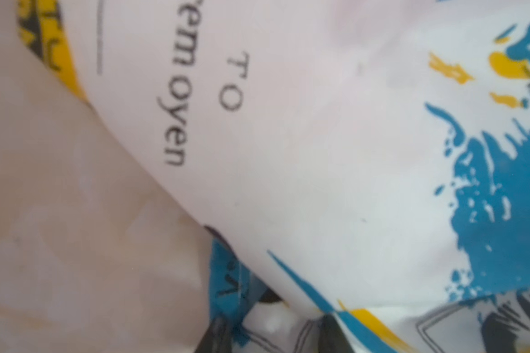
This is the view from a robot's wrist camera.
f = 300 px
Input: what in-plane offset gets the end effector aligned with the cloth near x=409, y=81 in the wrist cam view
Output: 1.3 inches right, 2.8 inches up
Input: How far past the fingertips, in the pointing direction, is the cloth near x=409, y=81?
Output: 0.5 inches
